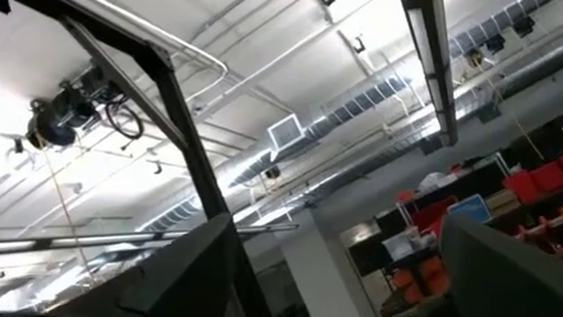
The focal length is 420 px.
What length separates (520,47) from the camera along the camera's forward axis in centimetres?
471.8

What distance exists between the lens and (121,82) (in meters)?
0.760

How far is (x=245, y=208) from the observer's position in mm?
5469

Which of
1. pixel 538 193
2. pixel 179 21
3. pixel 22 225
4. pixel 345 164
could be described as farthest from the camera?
pixel 345 164

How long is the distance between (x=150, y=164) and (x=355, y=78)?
7.579 ft

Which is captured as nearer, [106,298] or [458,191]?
[106,298]

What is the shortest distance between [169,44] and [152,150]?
124.4 cm

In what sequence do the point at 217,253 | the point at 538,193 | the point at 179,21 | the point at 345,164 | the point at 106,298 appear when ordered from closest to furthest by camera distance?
the point at 106,298 → the point at 217,253 → the point at 538,193 → the point at 179,21 → the point at 345,164

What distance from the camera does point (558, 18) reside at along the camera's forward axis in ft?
14.939

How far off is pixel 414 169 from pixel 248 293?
4.871 m

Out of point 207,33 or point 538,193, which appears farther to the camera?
point 207,33

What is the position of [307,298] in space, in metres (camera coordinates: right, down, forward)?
(0.334, 1.819, 5.338)

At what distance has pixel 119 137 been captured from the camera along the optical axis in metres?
3.488

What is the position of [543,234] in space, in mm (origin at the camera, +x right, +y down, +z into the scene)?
(1315, 381, 2009)

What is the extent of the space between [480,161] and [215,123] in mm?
2980

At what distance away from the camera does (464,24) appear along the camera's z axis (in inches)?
159.61

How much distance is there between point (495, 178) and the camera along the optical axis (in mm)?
4477

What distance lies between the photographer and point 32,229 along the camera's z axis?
13.885 feet

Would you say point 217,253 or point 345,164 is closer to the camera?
point 217,253

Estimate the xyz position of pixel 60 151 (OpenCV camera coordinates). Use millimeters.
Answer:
(-1688, -54, 3192)

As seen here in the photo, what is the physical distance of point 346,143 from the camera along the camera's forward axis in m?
5.380

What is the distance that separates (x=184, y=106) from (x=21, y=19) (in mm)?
1982

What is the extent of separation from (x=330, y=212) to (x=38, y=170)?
3.473m
